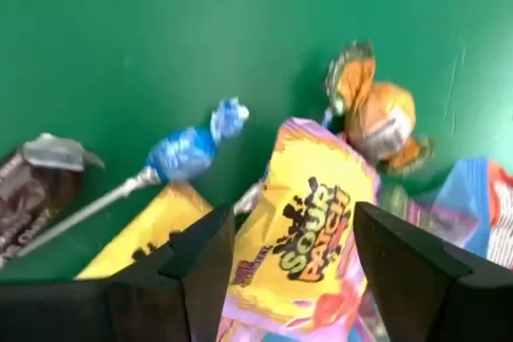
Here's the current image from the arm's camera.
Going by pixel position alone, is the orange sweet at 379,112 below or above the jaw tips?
above
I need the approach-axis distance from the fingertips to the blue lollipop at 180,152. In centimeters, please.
1.0 cm
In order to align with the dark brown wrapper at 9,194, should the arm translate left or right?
left
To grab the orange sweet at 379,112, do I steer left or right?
right
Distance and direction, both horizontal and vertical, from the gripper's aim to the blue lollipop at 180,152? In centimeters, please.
left: 4.0 cm, up: 2.3 cm
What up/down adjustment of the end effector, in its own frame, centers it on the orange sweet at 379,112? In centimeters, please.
up: 3.3 cm
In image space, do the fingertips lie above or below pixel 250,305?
above
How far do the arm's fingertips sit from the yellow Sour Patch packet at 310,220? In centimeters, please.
0.9 cm
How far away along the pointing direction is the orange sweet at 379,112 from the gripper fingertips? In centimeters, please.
3.6 cm
